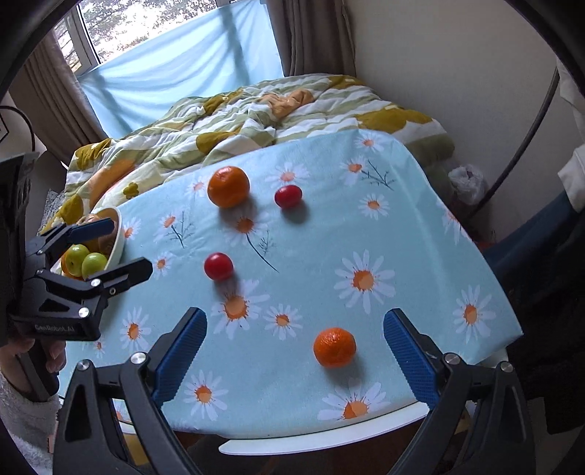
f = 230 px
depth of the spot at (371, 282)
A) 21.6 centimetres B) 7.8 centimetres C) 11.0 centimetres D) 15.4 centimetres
A
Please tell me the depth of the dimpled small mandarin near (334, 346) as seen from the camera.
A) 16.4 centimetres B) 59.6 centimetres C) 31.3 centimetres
A
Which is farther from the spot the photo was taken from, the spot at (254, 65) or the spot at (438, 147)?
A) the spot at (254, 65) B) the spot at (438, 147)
A
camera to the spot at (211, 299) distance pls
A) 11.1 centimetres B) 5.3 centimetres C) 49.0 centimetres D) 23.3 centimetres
D
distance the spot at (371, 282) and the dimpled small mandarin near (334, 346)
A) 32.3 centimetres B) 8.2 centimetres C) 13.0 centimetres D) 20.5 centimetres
B
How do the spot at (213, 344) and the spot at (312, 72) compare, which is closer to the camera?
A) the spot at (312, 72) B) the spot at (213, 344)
B
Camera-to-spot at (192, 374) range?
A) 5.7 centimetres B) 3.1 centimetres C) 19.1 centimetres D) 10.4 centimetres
C
